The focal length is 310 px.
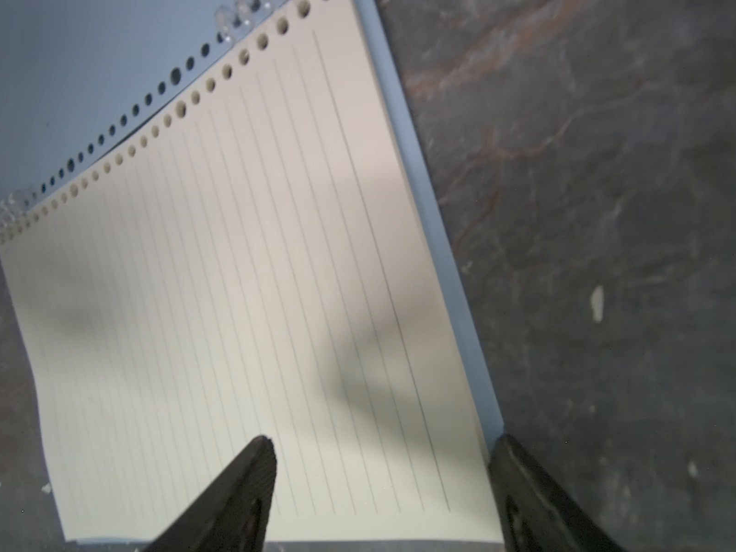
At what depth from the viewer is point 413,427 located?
0.107 m

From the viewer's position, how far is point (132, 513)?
17.2 centimetres

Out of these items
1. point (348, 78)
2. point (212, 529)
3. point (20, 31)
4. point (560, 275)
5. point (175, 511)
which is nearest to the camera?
point (212, 529)

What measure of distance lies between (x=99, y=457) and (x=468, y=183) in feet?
0.775

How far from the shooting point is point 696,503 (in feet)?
0.252

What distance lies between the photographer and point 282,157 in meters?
0.121

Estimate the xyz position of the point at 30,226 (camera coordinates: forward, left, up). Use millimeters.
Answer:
(198, 205, 29)

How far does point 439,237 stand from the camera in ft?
0.328

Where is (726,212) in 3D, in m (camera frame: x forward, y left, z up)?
(0.072, -0.089, 0.015)

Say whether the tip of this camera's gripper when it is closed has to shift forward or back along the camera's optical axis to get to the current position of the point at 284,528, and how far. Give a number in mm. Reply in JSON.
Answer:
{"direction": "forward", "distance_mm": 37}

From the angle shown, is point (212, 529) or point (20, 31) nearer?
point (212, 529)

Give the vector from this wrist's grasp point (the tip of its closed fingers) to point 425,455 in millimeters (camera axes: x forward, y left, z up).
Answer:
(11, -15, -7)

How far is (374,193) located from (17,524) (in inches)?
13.07

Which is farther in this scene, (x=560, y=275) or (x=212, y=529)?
(x=560, y=275)

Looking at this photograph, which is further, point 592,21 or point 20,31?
point 20,31

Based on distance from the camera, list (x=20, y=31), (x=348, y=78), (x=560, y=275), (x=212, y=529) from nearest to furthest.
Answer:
(x=212, y=529) → (x=560, y=275) → (x=348, y=78) → (x=20, y=31)

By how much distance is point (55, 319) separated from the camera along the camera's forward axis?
0.632ft

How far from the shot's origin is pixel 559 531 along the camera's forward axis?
2.35 inches

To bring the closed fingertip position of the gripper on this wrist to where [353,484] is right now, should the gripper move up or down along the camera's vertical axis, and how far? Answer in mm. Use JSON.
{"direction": "down", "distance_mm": 23}

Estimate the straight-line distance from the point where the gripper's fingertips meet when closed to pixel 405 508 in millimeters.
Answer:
32

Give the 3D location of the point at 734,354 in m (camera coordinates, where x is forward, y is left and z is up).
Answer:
(0.072, -0.091, -0.018)

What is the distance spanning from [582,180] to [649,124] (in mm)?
19

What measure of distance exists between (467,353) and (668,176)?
0.069 metres

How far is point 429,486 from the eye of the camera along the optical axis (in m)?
0.106

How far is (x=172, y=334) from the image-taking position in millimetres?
152

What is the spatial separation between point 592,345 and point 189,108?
0.175m

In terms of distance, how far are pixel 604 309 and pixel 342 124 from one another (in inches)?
3.92
